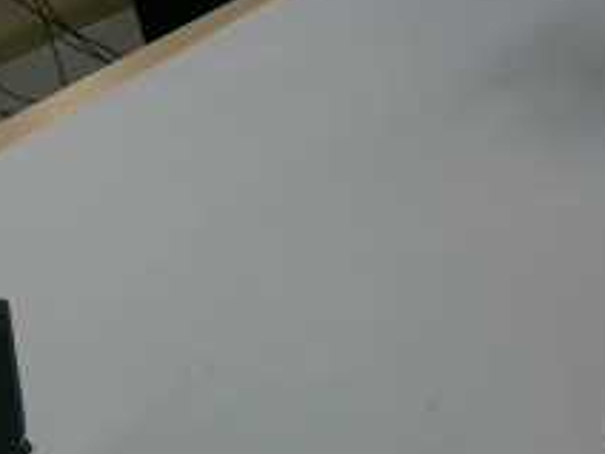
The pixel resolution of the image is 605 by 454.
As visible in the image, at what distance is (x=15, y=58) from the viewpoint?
166.9cm

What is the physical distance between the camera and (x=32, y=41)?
1677mm

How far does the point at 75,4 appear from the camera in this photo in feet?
5.581

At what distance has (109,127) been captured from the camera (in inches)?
17.79

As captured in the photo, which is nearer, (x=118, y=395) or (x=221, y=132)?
(x=118, y=395)

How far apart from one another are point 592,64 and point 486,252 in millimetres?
231

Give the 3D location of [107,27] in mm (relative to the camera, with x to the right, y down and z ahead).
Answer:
(-556, -565, 1774)

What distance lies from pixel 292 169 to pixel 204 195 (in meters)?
0.055

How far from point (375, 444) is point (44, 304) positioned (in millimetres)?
177

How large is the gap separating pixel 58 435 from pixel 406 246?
7.03 inches

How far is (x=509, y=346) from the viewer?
249 mm

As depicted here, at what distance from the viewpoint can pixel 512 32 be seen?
51.4 cm

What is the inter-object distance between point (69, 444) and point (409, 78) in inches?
13.64

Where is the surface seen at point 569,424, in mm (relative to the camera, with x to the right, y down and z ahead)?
(94, 69, 217)

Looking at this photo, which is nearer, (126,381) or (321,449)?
(321,449)

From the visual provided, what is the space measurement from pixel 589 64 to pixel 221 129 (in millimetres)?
263

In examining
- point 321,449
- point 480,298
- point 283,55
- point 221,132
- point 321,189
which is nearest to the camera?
point 321,449

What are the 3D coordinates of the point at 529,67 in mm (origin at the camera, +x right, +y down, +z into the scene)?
(162, -114, 461)

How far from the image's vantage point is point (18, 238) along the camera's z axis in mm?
346

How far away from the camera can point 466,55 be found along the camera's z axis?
489 mm

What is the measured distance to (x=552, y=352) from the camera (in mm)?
245

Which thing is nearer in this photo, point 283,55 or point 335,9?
point 283,55

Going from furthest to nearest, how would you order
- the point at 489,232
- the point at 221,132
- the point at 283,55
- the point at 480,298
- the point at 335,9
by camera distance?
1. the point at 335,9
2. the point at 283,55
3. the point at 221,132
4. the point at 489,232
5. the point at 480,298
